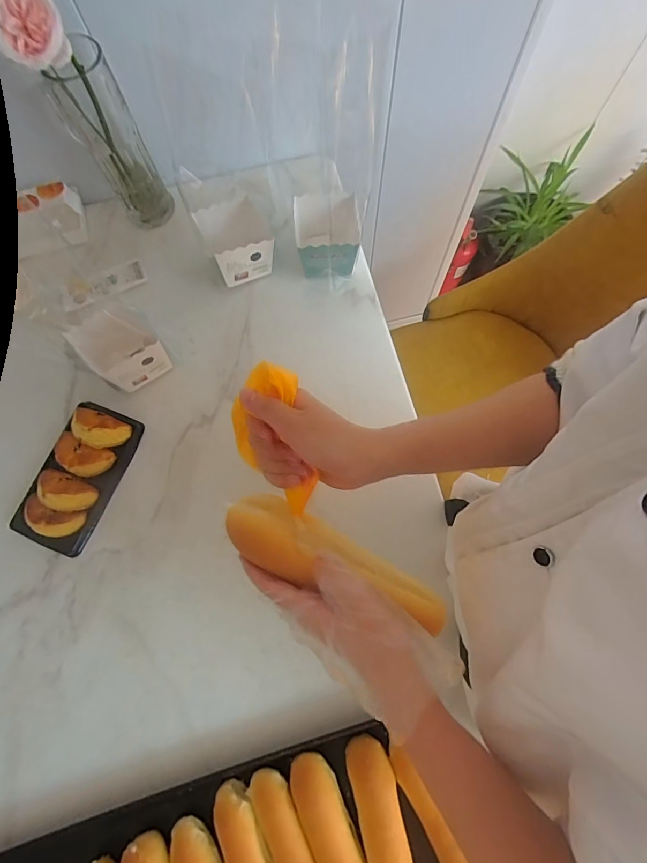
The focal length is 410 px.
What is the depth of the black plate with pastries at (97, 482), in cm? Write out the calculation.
Opposite edges: (114, 410), (40, 545)
True size ≈ 20.8 cm
Size in the image = √((114 − 40)² + (545 − 410)²) = 154 px
Distance from the camera = focal length × true size / size in the image = 410 × 20.8 / 154 = 55.4 cm
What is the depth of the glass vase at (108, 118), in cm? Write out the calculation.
Opposite edges: (68, 37), (158, 227)
True size ≈ 30.5 cm
Size in the image = √((158 − 68)² + (227 − 37)²) = 210 px
Distance from the camera = focal length × true size / size in the image = 410 × 30.5 / 210 = 59.5 cm
